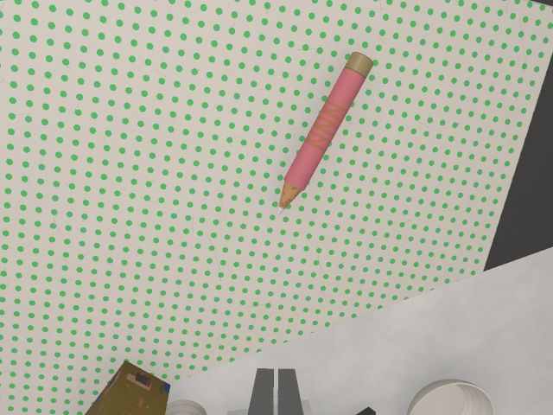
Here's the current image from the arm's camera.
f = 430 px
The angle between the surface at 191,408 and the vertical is 0°.
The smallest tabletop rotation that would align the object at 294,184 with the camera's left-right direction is 62°.
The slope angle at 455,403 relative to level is 0°.
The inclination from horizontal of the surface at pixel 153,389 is 90°.
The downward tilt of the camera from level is 74°.
